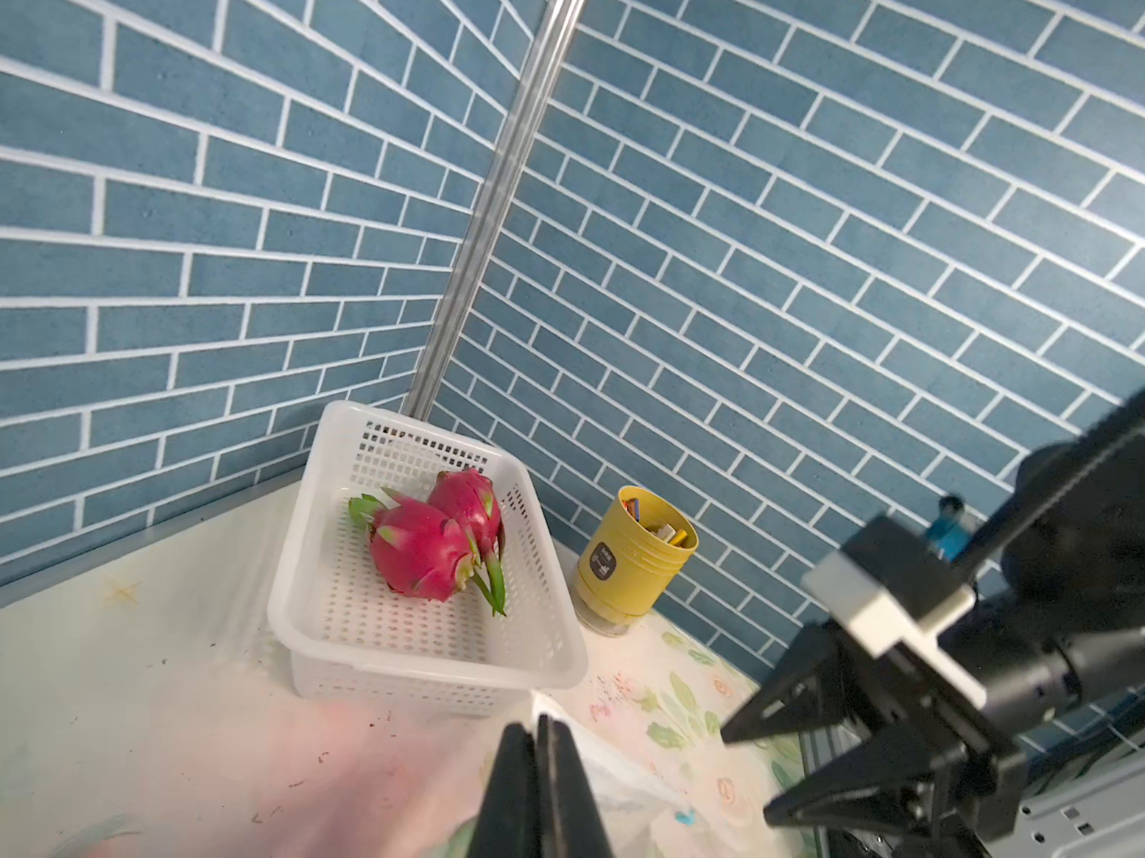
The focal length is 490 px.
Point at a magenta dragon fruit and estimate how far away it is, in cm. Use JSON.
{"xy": [425, 552], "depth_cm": 48.3}
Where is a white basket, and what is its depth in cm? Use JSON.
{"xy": [375, 660], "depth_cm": 34.5}
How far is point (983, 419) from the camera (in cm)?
57.8
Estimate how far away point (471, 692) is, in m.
0.415
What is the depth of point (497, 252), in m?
0.738
